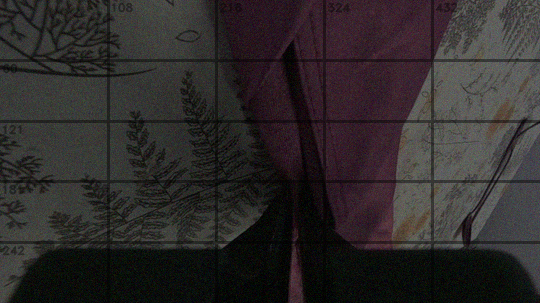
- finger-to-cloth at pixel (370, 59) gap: 6.8 centimeters
